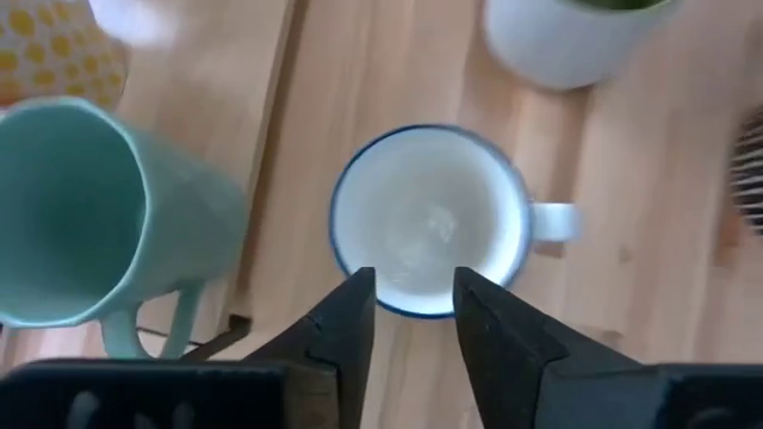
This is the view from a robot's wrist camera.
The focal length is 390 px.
Turn this photo 90° to the right: does the blue-rimmed mug at (435, 212) end up below or above the yellow-dotted mug at (62, 58)?
below
Suppose the yellow-dotted mug at (62, 58) gets bumped rightward in the photo. Does that move it toward the centre?
yes
Scanning the camera image from right to left, does the teal mug at (123, 216) show up earlier than the gripper?
no
Seen from the camera, to align the gripper with the teal mug at (123, 216), should I move the teal mug at (123, 216) left or right?
right
